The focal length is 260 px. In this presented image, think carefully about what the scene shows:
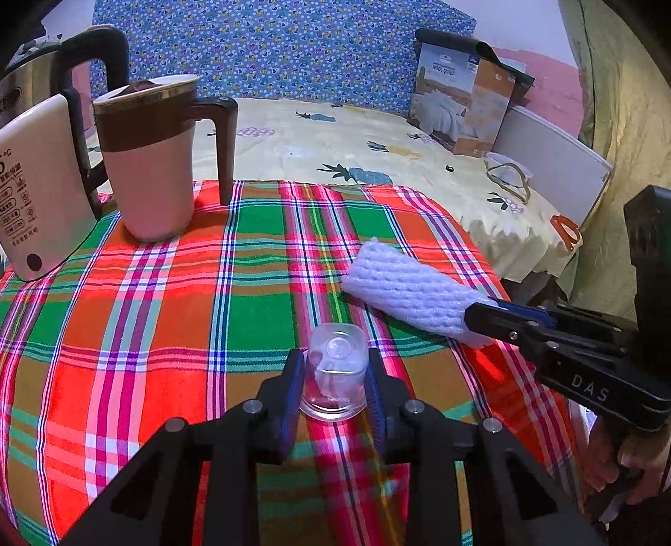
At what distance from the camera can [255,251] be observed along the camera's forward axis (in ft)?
0.649

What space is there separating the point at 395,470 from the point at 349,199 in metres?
0.250

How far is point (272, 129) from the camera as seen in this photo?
27.27 inches

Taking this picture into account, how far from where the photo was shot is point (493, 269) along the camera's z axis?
0.588 meters

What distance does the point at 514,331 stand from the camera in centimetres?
11.7

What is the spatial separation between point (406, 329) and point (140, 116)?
23.3 centimetres

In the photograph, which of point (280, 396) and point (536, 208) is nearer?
point (280, 396)

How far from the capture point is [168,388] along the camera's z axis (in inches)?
4.37

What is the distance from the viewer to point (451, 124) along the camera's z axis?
0.944 metres

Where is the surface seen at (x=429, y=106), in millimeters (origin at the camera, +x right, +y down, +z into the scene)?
(444, -801, 1019)

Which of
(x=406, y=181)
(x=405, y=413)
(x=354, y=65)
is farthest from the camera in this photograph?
(x=354, y=65)

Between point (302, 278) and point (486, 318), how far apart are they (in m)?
0.126

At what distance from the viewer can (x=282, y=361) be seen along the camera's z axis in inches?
5.54

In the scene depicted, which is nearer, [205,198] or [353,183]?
[205,198]

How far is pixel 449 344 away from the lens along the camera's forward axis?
0.168 metres

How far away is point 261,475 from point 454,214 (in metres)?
0.527

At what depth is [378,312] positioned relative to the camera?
0.584 ft

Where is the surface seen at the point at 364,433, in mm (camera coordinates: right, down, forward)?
(15, 83, 119)

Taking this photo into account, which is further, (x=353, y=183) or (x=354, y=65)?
(x=354, y=65)

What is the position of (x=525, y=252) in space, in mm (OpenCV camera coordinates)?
(528, -66, 594)

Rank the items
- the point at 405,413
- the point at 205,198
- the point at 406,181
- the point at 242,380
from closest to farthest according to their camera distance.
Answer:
the point at 405,413 → the point at 242,380 → the point at 205,198 → the point at 406,181

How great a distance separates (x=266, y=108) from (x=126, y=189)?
3.095 ft

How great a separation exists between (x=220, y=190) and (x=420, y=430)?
0.680 ft
